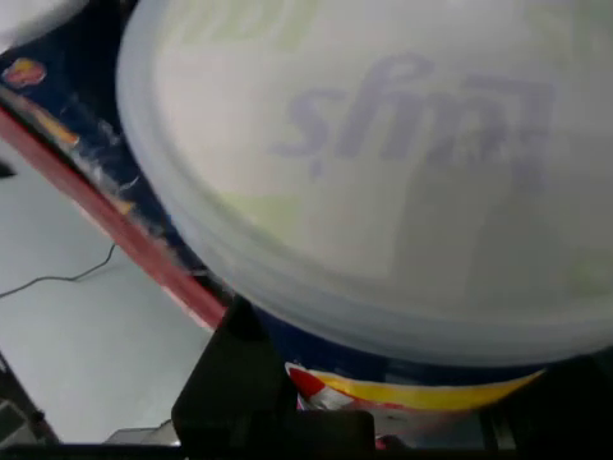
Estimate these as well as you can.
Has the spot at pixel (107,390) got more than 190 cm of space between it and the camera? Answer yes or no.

No

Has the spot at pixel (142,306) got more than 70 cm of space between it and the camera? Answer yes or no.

Yes

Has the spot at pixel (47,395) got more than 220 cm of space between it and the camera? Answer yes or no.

No

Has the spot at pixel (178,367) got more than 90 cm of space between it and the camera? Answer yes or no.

Yes

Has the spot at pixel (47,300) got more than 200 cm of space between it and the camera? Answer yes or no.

No

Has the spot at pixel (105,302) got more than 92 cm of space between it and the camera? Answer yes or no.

Yes

